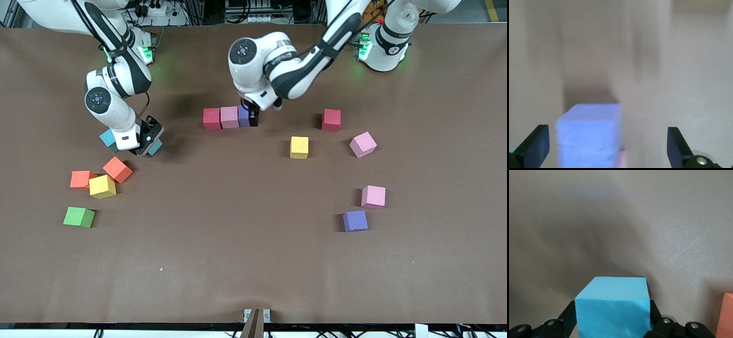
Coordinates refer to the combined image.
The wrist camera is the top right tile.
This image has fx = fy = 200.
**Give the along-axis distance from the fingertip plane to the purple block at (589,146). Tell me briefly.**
Roughly 0.024 metres ahead of the tips.

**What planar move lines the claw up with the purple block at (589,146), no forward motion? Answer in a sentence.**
It needs 0.020 metres to the left and 0.020 metres down.

